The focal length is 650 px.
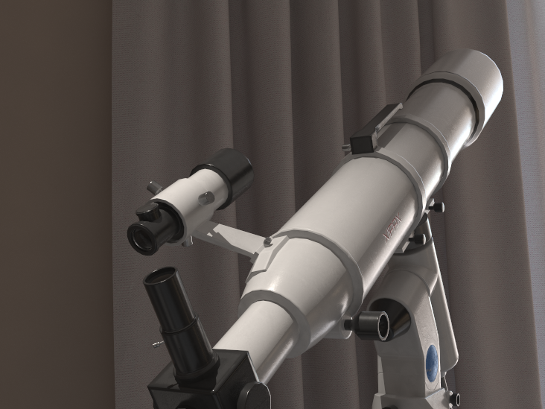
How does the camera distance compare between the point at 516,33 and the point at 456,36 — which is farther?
the point at 516,33

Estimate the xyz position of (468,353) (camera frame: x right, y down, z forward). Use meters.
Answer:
(0.41, 0.31, 1.33)

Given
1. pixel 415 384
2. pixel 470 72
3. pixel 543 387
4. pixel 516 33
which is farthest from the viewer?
pixel 516 33

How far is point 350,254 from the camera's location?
0.54m

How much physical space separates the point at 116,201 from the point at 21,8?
44cm

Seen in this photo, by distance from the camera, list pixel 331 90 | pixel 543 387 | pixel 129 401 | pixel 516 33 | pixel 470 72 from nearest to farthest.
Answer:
pixel 470 72, pixel 129 401, pixel 331 90, pixel 543 387, pixel 516 33

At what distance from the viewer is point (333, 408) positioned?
127 centimetres

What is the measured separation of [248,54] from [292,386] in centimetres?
68

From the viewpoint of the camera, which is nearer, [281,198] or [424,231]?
[424,231]

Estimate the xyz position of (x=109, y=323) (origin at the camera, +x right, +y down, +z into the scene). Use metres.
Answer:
(-0.33, 0.24, 1.34)

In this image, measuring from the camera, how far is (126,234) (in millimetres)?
1268

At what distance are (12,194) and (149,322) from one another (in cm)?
37

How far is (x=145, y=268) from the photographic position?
1.26 metres

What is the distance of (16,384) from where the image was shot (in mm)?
1284

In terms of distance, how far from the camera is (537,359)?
137cm

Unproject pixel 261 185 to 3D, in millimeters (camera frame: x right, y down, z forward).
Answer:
(-21, -37, 1322)

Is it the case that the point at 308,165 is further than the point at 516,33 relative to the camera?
No

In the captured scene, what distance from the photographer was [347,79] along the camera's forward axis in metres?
1.46

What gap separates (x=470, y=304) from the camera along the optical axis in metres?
1.35

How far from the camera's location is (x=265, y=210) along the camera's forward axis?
131 centimetres

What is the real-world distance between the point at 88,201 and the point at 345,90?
0.60 meters

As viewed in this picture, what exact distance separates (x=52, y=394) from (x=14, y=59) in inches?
25.9

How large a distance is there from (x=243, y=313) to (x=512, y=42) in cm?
129
